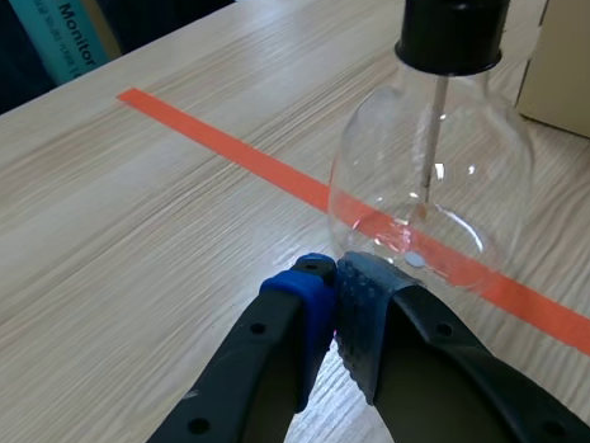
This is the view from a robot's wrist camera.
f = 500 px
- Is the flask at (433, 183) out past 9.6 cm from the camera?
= yes
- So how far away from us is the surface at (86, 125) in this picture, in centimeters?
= 40.4
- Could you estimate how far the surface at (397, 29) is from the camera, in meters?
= 0.476
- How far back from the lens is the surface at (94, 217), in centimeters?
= 32.2
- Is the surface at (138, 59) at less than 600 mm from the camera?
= yes
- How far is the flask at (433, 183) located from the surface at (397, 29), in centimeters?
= 31.4
